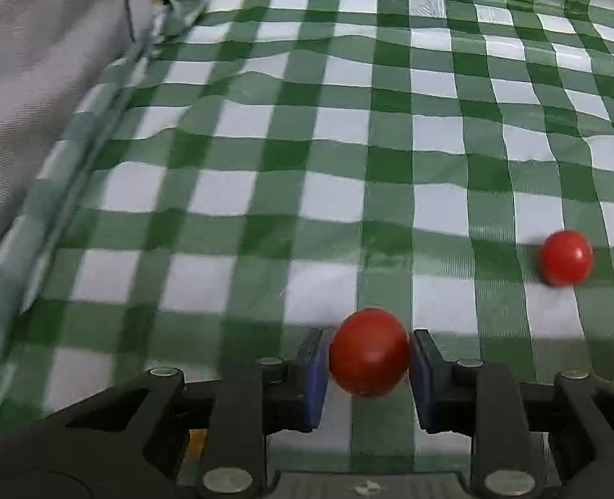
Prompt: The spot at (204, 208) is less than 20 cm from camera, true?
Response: nope

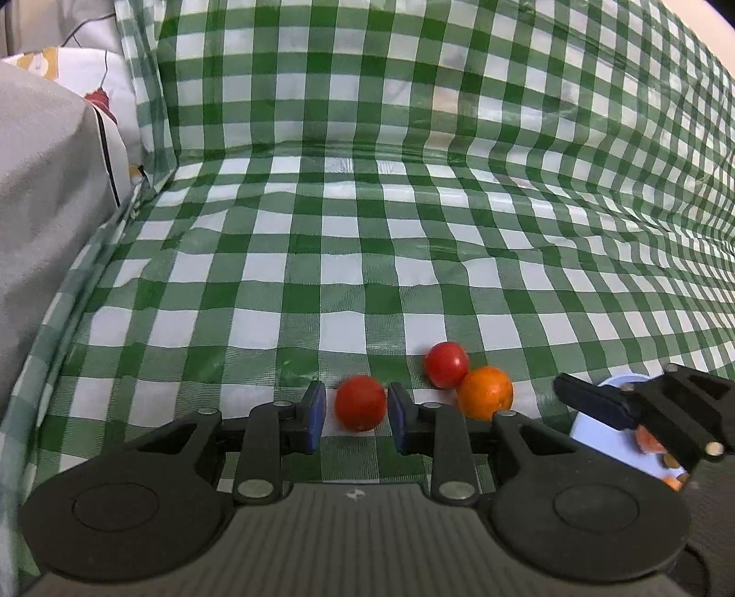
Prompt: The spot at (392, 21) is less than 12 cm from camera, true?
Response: nope

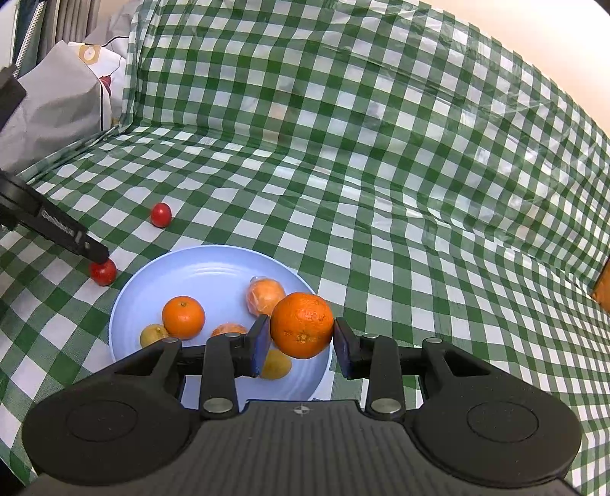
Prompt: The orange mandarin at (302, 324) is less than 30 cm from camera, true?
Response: yep

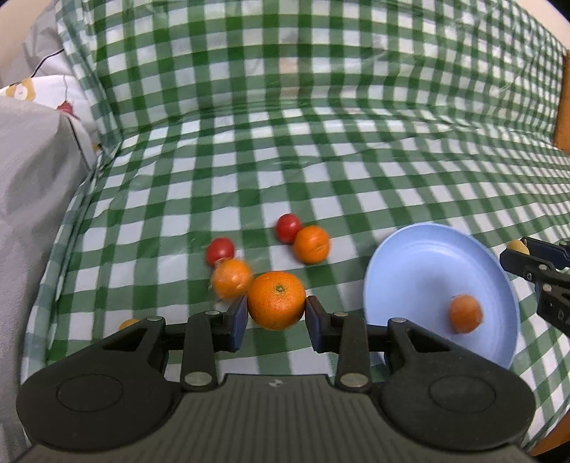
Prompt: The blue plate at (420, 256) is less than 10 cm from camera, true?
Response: nope

